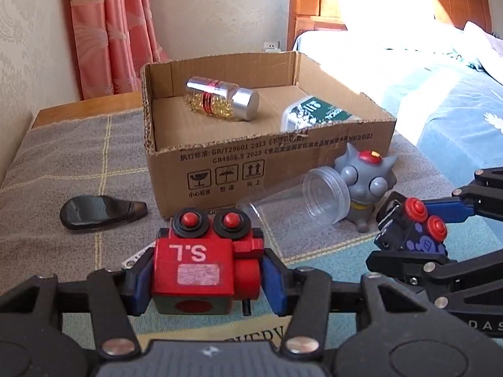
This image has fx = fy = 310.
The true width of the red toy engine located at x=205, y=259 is 46 mm.
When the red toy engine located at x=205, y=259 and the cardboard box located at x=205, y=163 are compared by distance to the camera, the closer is the red toy engine.
